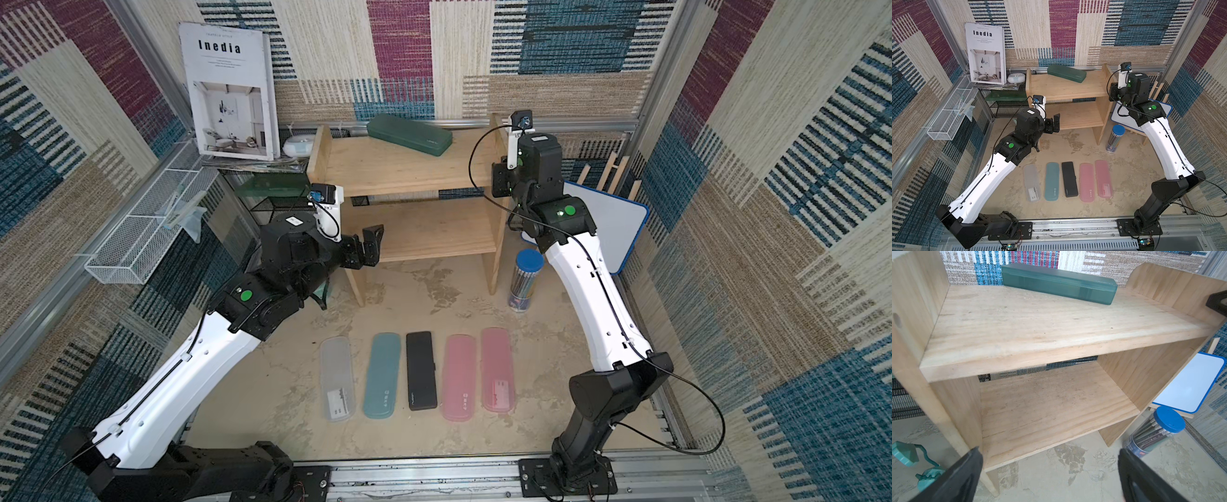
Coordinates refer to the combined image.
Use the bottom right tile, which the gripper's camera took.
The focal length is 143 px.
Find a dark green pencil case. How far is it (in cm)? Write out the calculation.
Location: (1059, 283)
Edge pixels: (1001, 271), (1115, 292)
Size in pixels = √((1115 − 1001)² + (292 − 271)²) = 116 px
Physical size ≈ 17.8 cm
Distance = focal length × physical size ÷ size in pixels = 143 × 17.8 ÷ 116 = 21.9 cm
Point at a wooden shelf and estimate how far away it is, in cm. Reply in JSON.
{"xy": [1052, 323], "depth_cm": 15.5}
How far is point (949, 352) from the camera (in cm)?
10.7
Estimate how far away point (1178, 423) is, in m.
0.36
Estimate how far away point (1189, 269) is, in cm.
50.3
